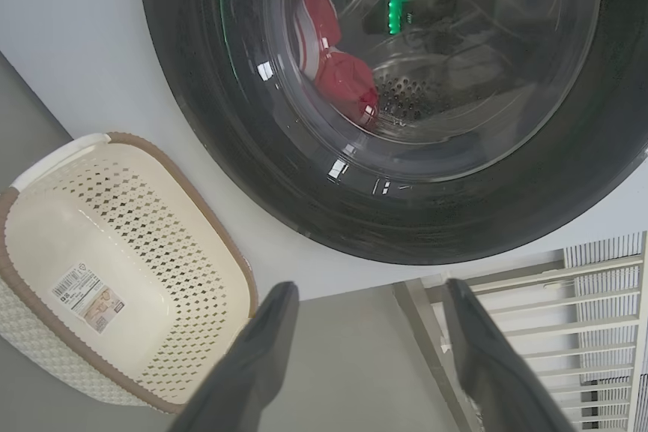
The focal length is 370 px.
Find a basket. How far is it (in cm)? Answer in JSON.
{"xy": [101, 271], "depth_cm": 48.6}
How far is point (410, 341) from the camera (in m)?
1.797
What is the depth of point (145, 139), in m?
0.422
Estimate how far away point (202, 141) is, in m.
0.398
